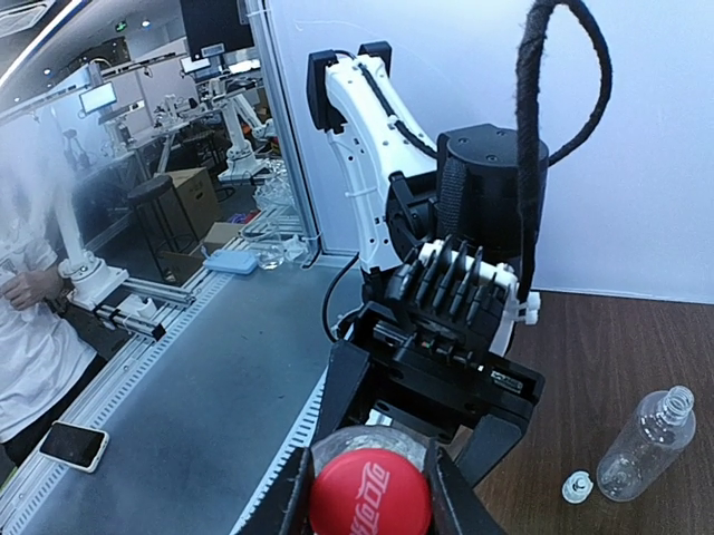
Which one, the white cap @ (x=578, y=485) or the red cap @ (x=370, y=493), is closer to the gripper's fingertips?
the red cap
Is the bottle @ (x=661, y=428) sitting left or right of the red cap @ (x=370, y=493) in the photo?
right
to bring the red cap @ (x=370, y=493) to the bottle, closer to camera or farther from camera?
farther
